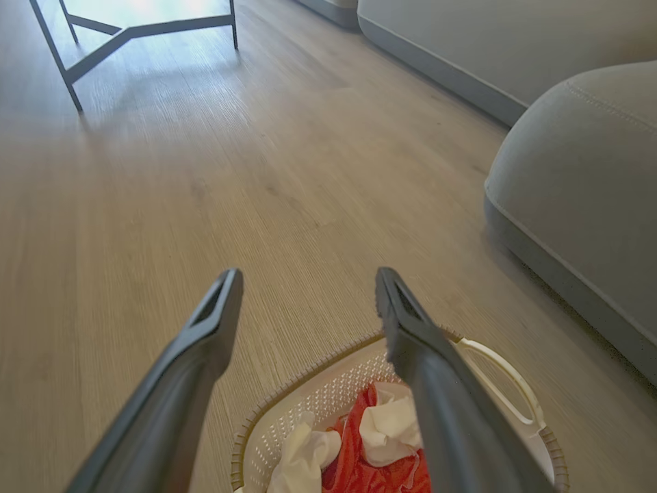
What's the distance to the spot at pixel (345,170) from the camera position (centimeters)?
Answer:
87.4 cm
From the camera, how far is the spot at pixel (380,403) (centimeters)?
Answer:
47.8 cm
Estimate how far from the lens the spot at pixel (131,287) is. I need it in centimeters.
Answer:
60.9 cm
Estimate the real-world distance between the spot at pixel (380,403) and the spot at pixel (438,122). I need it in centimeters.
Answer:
89.8 cm
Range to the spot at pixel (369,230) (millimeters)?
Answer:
739 mm
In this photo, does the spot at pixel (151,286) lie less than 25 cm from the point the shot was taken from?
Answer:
nope
